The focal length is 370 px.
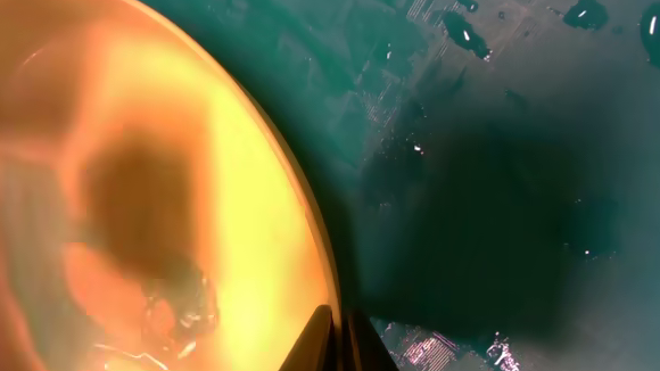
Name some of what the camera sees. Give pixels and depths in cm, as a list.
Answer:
- turquoise tray floor [524, 158]: 8.3 cm

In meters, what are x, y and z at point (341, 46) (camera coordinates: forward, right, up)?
(0.095, 0.003, 0.036)

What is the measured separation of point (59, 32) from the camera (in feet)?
0.405

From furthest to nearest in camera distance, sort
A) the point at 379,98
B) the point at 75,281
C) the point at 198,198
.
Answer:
1. the point at 75,281
2. the point at 198,198
3. the point at 379,98

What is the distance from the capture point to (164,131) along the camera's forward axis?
0.115 meters

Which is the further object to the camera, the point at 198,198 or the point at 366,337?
the point at 198,198

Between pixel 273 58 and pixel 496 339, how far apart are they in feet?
0.310

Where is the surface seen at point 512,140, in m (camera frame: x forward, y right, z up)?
(0.083, 0.042, 0.010)

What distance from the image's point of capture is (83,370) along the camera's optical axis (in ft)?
0.484

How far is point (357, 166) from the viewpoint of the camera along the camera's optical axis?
3.87 inches

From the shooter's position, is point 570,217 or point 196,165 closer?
point 570,217

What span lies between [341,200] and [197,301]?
0.060 meters

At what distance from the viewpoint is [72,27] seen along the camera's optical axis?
0.121 m

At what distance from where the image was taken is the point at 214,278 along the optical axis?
116 millimetres

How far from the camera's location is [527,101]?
81mm

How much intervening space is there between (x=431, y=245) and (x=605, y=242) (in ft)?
0.125

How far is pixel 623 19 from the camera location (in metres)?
0.073

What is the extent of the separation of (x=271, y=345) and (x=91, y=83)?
0.337 ft
